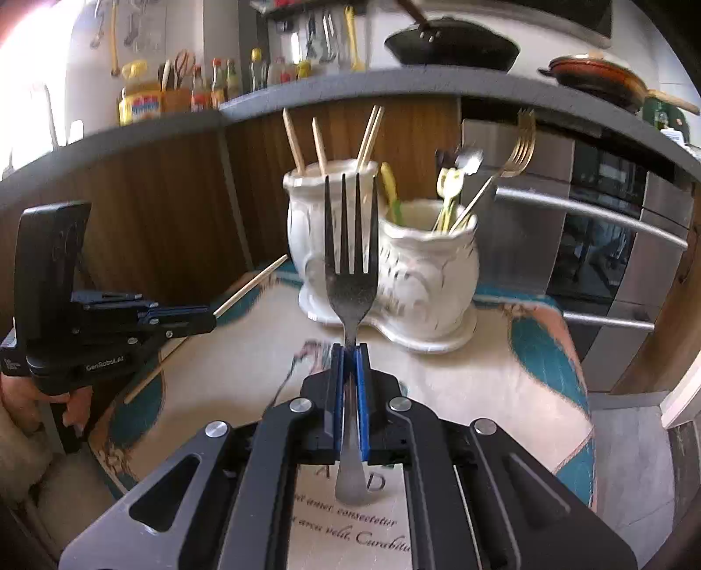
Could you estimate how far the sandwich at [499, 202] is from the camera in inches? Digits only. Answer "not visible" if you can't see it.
not visible

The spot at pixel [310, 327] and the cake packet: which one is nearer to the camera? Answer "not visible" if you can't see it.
not visible

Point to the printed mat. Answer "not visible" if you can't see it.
[246, 373]

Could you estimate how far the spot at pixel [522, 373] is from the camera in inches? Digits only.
7.6

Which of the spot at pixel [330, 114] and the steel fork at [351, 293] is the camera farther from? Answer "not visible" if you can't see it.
spot at pixel [330, 114]

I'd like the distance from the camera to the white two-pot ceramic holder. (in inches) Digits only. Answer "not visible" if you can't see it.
7.3

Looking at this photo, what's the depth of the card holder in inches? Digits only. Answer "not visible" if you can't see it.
not visible

